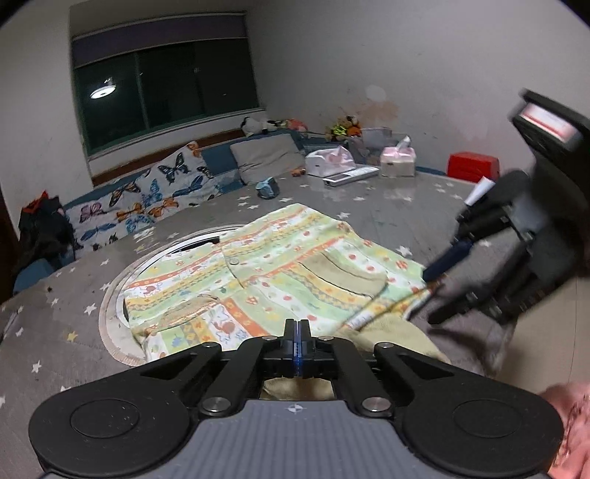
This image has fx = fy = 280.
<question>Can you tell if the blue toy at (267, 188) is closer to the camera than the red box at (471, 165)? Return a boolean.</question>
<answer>True</answer>
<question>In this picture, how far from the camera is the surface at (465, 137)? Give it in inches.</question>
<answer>Roughly 58.7 inches</answer>
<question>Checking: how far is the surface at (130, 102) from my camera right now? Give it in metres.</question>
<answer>Roughly 2.073 metres</answer>
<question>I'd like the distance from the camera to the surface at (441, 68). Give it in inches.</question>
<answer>Roughly 52.8 inches</answer>
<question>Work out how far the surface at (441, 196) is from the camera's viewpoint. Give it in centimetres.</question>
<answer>Roughly 48.7 centimetres</answer>
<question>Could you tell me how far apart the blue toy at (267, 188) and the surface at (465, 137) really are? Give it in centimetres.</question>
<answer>Roughly 166.5 centimetres</answer>
